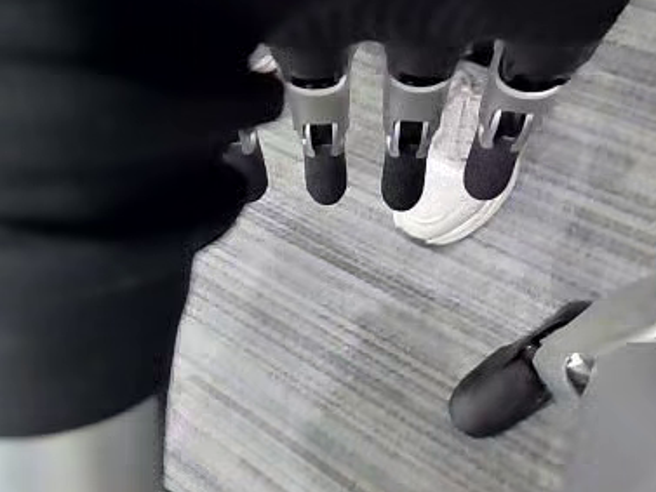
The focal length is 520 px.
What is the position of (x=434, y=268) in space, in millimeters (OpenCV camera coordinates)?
(116, 25, 582)

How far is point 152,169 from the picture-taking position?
2.41 inches

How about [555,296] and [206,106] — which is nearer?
[206,106]

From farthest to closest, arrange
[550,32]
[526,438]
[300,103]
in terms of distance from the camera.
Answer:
[526,438], [300,103], [550,32]

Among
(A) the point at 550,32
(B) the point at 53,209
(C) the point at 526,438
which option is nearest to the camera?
(B) the point at 53,209

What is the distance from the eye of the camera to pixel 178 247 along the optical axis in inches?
2.55

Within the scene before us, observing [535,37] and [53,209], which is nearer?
[53,209]

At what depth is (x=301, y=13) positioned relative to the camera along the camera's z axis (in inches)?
2.79

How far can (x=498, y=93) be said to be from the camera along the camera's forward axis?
0.495 ft

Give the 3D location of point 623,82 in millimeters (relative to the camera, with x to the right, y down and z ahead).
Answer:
(301, -165, 566)

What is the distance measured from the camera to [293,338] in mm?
608

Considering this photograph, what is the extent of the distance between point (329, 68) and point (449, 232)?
0.49 meters

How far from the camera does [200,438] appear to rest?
0.61 metres

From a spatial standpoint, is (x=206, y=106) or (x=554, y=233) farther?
(x=554, y=233)

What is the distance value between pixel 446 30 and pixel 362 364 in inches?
20.61

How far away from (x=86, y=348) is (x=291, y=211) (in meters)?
0.57

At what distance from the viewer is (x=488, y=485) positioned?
0.52 metres

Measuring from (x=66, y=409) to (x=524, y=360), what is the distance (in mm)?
489

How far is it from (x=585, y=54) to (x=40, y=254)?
0.10 metres

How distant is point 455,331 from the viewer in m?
0.56

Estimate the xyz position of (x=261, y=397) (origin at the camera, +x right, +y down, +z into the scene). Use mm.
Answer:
(-78, 178, 604)

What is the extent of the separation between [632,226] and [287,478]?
0.45 m

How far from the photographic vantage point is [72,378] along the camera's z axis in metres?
0.07
